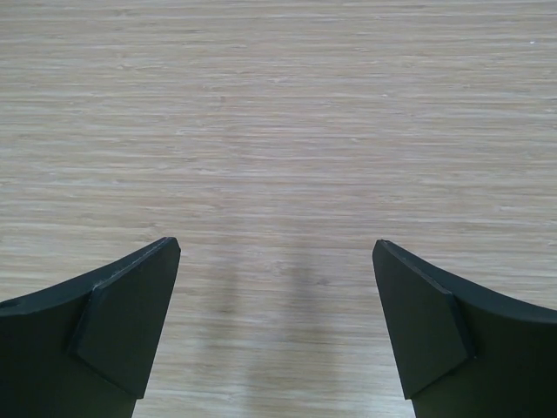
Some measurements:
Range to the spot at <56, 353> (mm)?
About 71 mm
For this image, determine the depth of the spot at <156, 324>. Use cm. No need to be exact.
About 13 cm
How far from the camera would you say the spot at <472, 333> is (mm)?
About 75 mm
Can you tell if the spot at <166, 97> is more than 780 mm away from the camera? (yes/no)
No
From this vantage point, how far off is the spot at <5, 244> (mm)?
About 274 mm
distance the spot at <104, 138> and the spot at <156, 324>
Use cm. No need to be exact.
About 24 cm
